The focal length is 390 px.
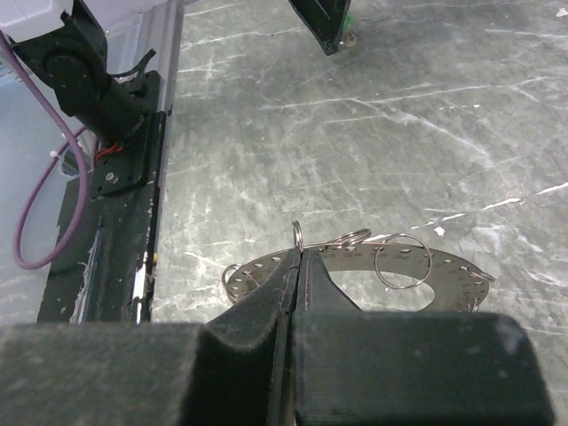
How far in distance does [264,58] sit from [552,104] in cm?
32.5

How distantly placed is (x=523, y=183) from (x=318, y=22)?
0.255 meters

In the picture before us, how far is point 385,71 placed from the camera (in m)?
0.391

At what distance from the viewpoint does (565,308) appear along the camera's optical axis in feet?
0.744

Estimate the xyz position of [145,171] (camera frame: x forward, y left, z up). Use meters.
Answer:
(0.448, 0.154, 0.047)

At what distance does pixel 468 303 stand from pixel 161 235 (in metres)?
0.288

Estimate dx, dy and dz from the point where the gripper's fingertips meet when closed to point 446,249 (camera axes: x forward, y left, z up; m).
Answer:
(0.125, -0.112, -0.009)

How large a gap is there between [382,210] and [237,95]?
0.807 feet

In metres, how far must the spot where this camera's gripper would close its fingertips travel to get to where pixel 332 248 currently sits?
0.154

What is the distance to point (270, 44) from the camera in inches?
19.35

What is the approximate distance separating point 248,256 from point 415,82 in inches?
9.18

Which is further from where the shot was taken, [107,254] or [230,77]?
[230,77]

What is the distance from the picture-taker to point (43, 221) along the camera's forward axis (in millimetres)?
475

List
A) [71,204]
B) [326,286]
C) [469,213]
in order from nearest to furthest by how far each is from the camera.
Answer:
[326,286] → [469,213] → [71,204]

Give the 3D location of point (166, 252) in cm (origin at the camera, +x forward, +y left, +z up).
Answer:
(38.1, 11.2, -3.8)

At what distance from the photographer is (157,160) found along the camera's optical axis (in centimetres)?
45.6

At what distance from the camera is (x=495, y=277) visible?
0.826ft

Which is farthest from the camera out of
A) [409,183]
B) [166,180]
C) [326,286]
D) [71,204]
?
[71,204]

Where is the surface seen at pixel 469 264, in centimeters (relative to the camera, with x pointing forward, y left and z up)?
(25.6, -12.8, -3.5)

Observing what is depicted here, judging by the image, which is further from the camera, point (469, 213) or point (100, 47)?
point (100, 47)

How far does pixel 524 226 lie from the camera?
0.261 metres

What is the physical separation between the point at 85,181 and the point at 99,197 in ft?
0.084

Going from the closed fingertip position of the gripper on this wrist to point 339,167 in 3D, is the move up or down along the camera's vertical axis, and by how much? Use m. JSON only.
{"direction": "up", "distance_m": 0.060}

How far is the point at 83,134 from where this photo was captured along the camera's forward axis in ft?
1.754

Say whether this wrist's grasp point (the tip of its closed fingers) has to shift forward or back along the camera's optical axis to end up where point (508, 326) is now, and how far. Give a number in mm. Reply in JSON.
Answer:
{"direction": "back", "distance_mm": 117}

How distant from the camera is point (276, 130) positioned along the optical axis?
1.339 ft

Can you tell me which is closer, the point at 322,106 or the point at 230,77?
the point at 322,106
